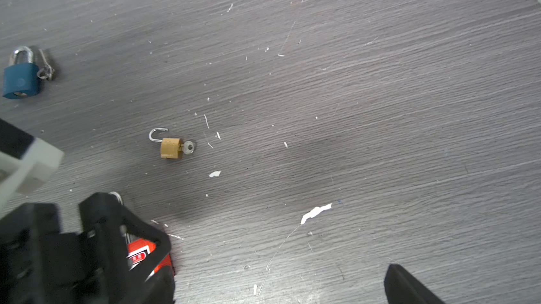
side offset from the gripper to the small brass padlock at (172, 146) = 115 millimeters to the left
remaining stroke from fingertips to the small brass padlock at (172, 146) = 151 millimeters
